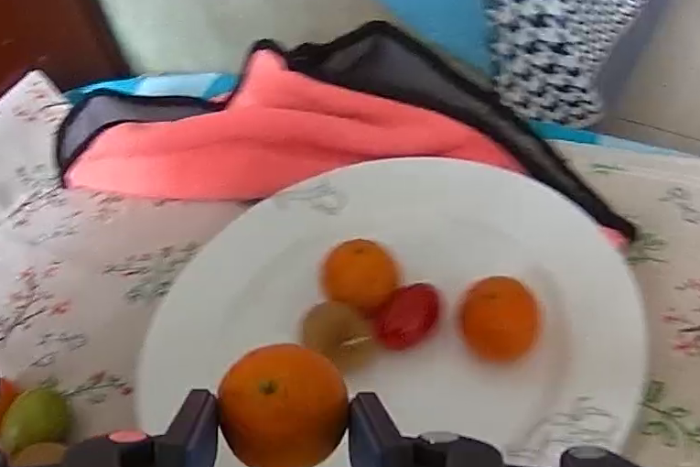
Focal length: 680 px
- Looking at the red cherry tomato, how wide is it?
(a) 3.0 cm (b) 1.0 cm (c) 1.7 cm
- a
- Give me the depth of the red cherry tomato.
(a) 15.7 cm (b) 25.9 cm
- b
- please estimate depth for the kiwi-like fruit
(a) 15.0 cm (b) 25.3 cm
- b
